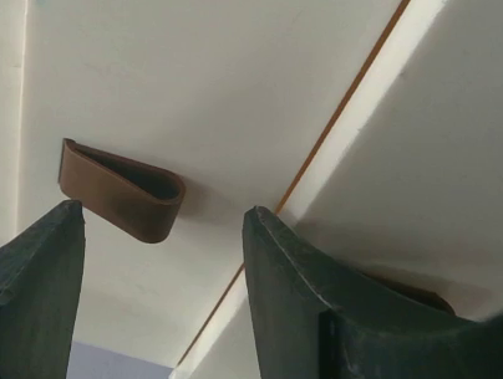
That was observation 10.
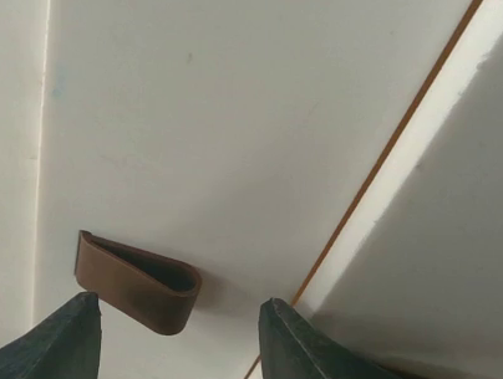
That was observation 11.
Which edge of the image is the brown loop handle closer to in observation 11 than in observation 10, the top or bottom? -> bottom
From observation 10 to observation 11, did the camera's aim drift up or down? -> up
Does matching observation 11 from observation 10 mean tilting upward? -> yes
